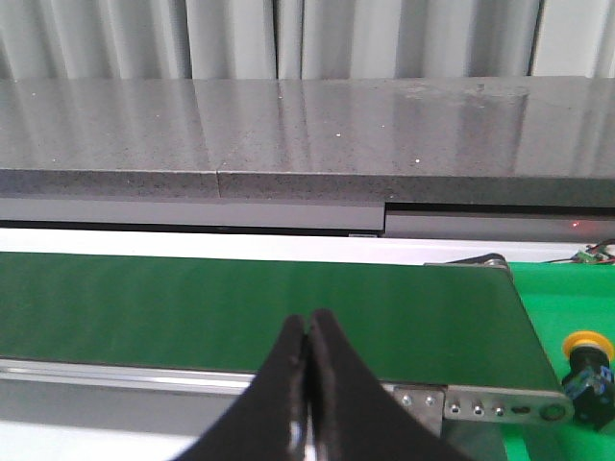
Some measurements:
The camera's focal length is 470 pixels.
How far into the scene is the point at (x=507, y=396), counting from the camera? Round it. roughly 31 cm
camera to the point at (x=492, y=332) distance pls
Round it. roughly 37 cm
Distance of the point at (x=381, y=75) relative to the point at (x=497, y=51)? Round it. roughly 27 cm
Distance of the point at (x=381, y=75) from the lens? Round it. roughly 119 cm
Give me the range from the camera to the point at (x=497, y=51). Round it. roughly 113 cm
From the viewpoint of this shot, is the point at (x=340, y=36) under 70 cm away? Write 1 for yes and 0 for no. 0
